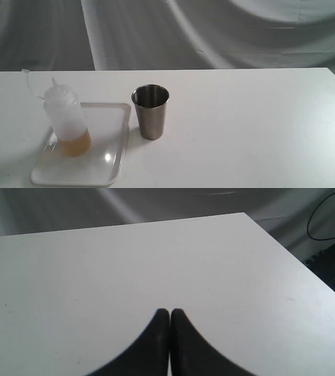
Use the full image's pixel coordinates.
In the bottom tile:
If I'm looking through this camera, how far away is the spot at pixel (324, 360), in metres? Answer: 0.293 m, roughly.
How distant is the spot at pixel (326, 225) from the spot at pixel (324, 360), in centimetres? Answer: 149.4 cm or so.
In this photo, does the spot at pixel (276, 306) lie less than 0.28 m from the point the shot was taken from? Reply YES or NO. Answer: NO
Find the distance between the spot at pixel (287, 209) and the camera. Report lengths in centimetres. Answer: I'd estimate 140.8 cm.
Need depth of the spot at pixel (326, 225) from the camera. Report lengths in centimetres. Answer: Around 150.1 cm.
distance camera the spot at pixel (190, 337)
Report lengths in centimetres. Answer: About 8.7 cm from the camera.
